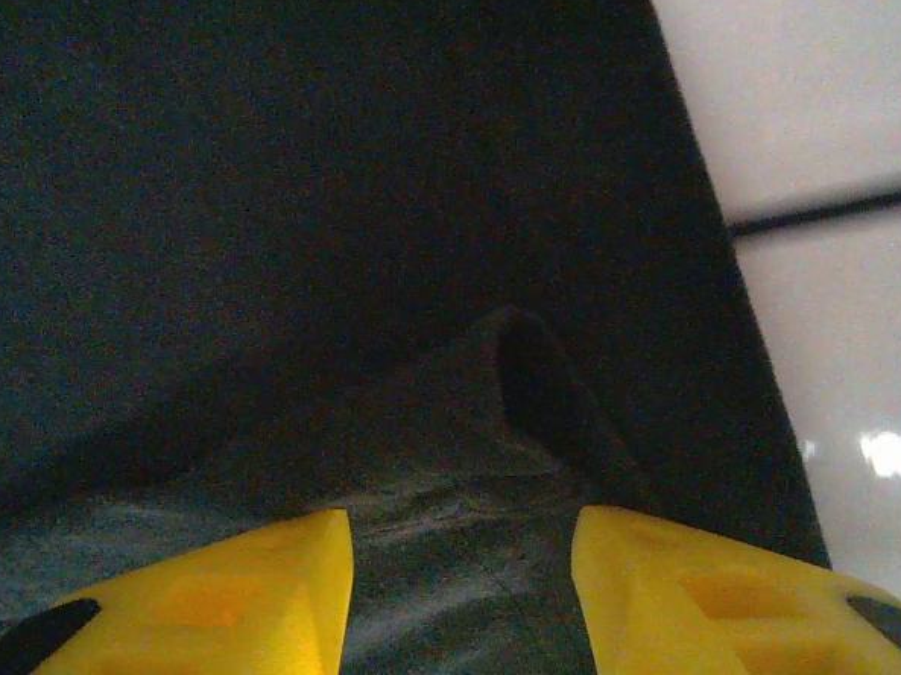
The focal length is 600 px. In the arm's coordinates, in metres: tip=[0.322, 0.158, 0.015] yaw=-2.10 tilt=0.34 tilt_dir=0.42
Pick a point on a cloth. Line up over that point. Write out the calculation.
Cloth: pixel (464, 461)
Where the gripper would land: (477, 518)
Offset right in the picture: about -0.002 m
Offset up in the picture: about 0.011 m
Picture right, in the arm's axes = (cos(yaw), sin(yaw)) = (cos(-2.10), sin(-2.10)) = (-0.505, -0.863)
Picture up, in the arm's axes = (-sin(yaw), cos(yaw)) = (0.863, -0.505)
Move = offset right * picture right + offset up * picture up = -0.002 * (-0.505, -0.863) + 0.011 * (0.863, -0.505) = (0.011, -0.004) m
Goal = tip + move = (0.322, 0.158) + (0.011, -0.004) = (0.333, 0.154) m
Length of the move = sqrt(0.011^2 + (-0.004)^2) = 0.012 m
Already lined up (within 0.02 m)? 0.012 < 0.02, so yes
